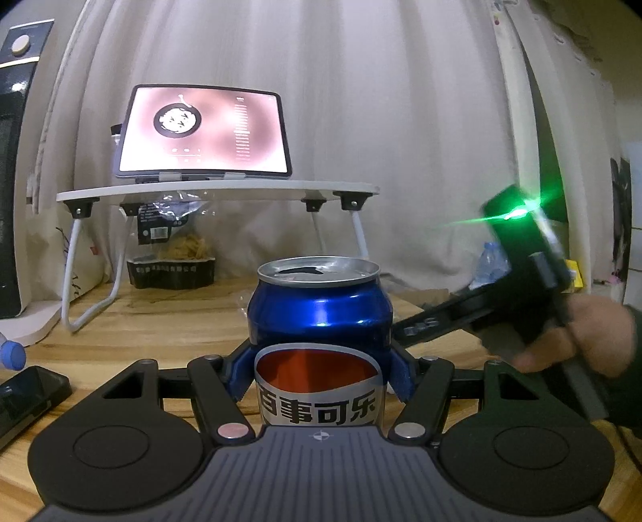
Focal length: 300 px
Please determine how far apart pixel [294, 350] and the blue Pepsi can seen at [319, 317] are.
Approx. 1.4 cm.

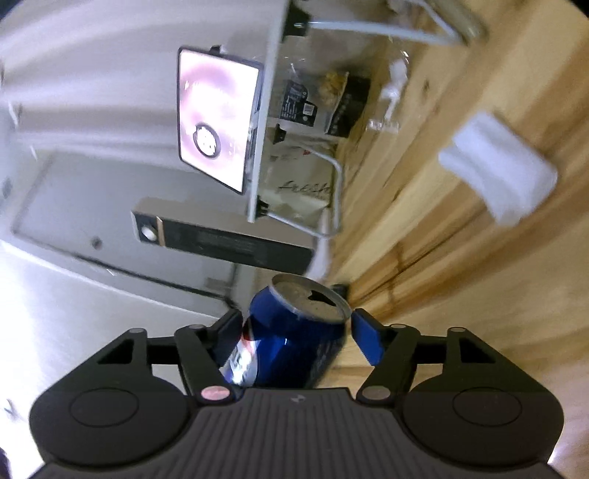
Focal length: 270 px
Please determine how far apart the white folded cloth-like block seen at [497, 170] and pixel [258, 184] are.
Approx. 37.8 cm.

